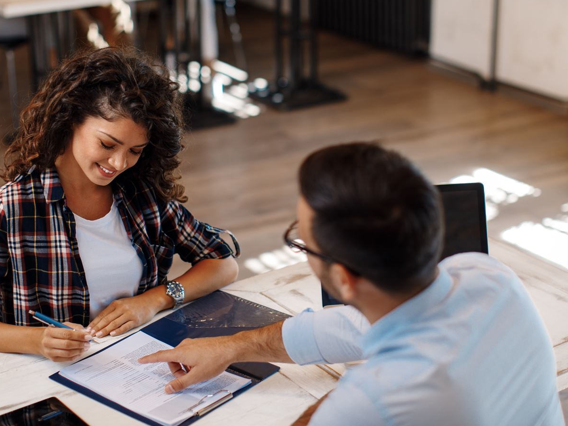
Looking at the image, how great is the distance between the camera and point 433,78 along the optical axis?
572cm

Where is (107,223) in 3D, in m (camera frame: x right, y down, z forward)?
(-0.37, 0.02, 1.90)

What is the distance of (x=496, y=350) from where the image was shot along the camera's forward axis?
46.0 inches

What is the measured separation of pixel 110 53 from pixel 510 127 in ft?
11.3

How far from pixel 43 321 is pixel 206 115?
3317mm

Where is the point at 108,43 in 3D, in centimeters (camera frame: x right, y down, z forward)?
(-105, -102, 541)

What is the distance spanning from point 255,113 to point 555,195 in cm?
185

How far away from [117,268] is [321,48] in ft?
15.3

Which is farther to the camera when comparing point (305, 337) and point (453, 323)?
point (305, 337)

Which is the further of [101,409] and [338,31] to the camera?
[338,31]

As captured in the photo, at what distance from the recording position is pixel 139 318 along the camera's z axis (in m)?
1.80

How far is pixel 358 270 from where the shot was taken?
3.63ft

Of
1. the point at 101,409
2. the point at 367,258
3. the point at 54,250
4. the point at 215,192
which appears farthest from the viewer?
the point at 215,192

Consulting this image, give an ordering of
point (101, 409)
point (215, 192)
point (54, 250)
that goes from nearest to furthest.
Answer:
point (101, 409) → point (54, 250) → point (215, 192)

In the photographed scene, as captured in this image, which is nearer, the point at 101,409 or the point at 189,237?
the point at 101,409

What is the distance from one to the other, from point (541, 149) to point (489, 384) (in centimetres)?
362

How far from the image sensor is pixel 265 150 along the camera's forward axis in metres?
4.64

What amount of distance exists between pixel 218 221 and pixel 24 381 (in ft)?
7.39

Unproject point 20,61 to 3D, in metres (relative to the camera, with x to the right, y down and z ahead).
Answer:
(-1.79, -1.03, 6.13)

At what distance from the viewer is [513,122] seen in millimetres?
4946

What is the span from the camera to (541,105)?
519cm

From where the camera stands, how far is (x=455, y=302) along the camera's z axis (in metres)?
1.18

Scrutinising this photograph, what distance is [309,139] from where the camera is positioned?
15.6 feet
